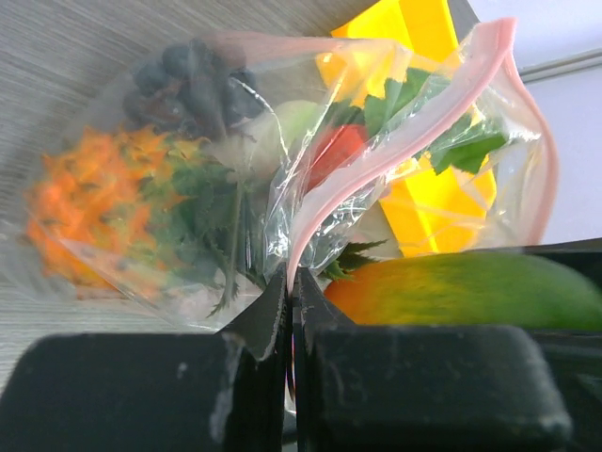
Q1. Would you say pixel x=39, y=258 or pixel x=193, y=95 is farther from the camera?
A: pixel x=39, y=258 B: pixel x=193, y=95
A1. B: pixel x=193, y=95

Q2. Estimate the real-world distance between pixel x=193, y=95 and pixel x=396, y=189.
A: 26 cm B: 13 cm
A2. A: 26 cm

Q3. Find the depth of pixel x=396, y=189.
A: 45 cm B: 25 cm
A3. A: 45 cm

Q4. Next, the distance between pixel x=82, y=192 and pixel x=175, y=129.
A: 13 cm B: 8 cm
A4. B: 8 cm

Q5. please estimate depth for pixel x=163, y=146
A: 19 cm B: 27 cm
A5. B: 27 cm

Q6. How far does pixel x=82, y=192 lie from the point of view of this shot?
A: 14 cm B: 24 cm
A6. B: 24 cm

